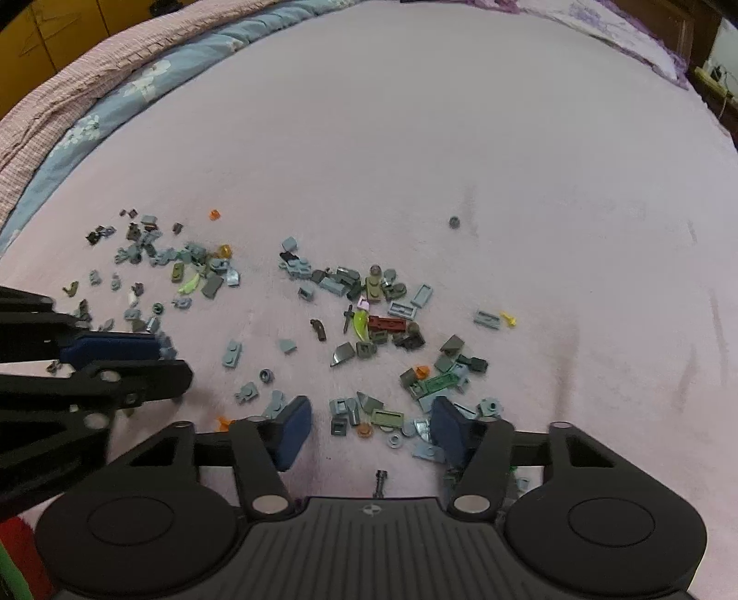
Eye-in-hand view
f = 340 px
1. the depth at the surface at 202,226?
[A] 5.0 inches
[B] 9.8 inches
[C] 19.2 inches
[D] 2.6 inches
[B] 9.8 inches
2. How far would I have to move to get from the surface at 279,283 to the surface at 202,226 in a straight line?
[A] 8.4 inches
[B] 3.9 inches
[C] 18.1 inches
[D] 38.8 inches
[B] 3.9 inches
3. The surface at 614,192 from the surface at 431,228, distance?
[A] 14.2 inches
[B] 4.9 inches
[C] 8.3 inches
[C] 8.3 inches
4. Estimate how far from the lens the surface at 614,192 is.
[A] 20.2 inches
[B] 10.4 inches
[B] 10.4 inches
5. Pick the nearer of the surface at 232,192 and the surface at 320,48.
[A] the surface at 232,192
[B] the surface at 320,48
[A] the surface at 232,192
